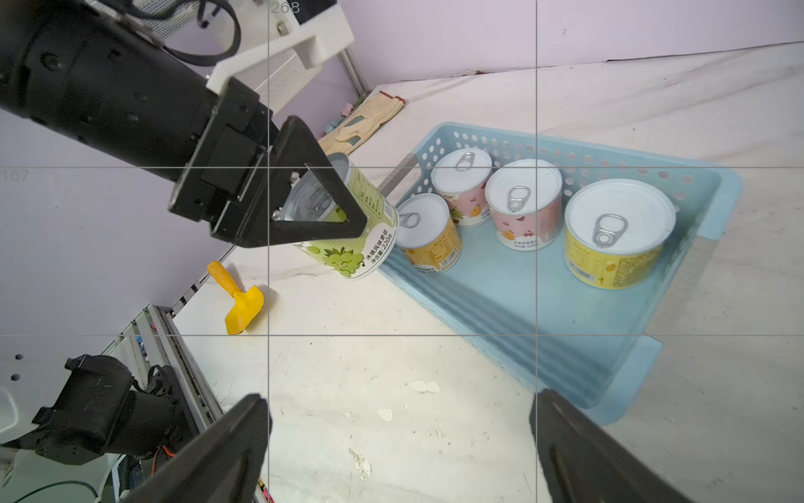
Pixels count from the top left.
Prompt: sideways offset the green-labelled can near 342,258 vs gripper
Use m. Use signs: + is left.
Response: 0.043

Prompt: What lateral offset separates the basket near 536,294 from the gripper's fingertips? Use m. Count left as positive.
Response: -0.144

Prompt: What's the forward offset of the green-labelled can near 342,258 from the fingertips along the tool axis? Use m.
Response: 0.122

